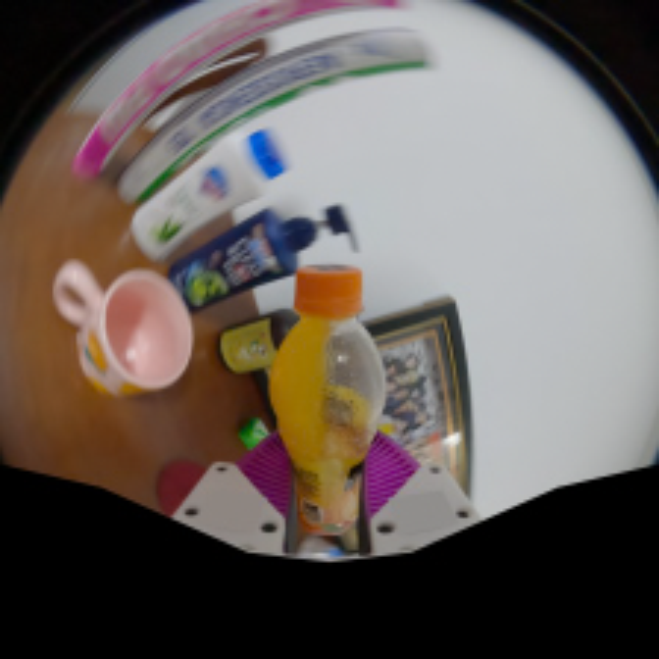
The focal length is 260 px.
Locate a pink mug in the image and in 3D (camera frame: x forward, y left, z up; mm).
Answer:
(125, 330), at (194, 206, -3)

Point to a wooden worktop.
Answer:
(60, 222)

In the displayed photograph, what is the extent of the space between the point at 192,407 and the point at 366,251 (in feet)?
1.26

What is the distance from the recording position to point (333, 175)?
17.26 inches

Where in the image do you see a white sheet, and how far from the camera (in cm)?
[531, 207], 35.7 cm

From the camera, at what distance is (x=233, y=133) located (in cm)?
18.8

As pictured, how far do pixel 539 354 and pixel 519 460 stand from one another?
0.970 feet

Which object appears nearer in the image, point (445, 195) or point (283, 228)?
point (283, 228)

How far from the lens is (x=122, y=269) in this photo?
0.719 feet

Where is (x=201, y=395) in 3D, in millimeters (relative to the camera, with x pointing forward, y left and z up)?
(307, 175, -91)

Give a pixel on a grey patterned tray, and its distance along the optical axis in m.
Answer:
[422,378], 0.420 m

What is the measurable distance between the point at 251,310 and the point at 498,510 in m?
0.89

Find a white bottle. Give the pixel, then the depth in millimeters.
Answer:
(201, 195), 218 millimeters

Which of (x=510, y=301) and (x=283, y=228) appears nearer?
(x=283, y=228)

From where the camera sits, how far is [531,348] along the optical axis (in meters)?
0.41

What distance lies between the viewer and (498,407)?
45.2cm

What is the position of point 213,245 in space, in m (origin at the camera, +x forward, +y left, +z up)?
(0.263, 0.135, 0.095)

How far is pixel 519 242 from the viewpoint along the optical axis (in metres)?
0.38

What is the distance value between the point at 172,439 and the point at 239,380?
169 mm

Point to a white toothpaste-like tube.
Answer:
[280,83]

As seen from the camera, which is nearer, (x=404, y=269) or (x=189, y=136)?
(x=189, y=136)

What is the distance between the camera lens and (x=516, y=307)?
1.344 feet

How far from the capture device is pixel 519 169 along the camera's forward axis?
34.2 centimetres
